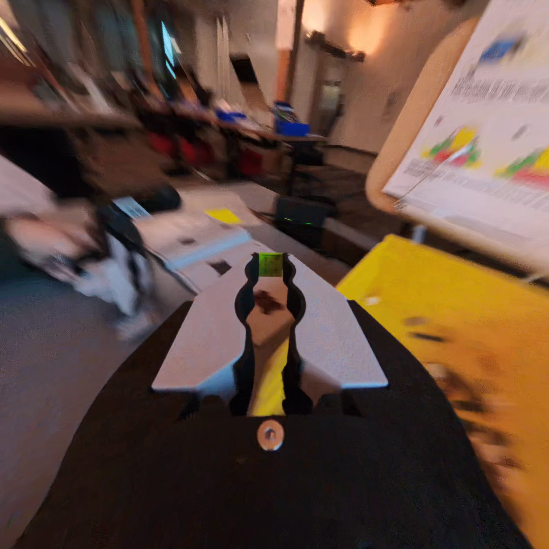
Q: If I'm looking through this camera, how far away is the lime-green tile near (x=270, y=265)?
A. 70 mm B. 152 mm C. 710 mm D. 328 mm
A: B
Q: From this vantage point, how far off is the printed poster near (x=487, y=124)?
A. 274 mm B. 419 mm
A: A
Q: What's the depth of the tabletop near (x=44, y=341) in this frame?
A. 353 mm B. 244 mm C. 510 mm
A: B
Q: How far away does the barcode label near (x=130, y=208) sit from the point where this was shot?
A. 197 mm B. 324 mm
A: B
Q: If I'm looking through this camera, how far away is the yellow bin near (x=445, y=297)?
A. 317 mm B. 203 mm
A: A
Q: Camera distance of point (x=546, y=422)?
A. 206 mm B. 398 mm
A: A
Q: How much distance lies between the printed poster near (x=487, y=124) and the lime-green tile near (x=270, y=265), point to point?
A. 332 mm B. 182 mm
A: A
